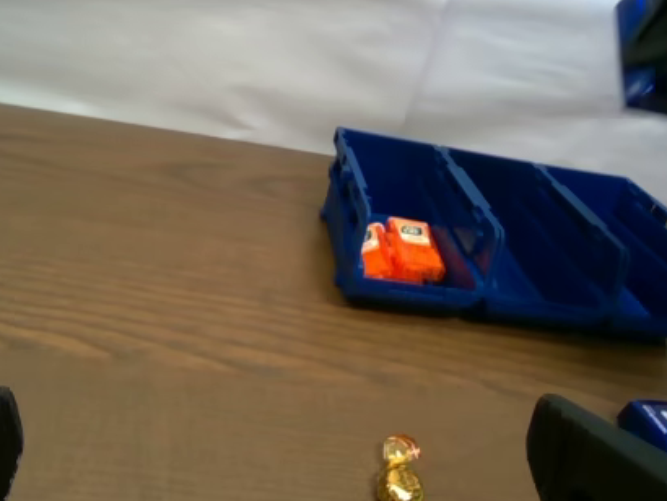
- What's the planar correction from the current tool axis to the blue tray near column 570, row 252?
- 230 millimetres right / 134 millimetres down.
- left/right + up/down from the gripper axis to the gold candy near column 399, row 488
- 61 millimetres right / 160 millimetres down.
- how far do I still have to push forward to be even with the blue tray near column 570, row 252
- 320 millimetres.
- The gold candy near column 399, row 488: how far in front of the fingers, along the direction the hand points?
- 112 millimetres.
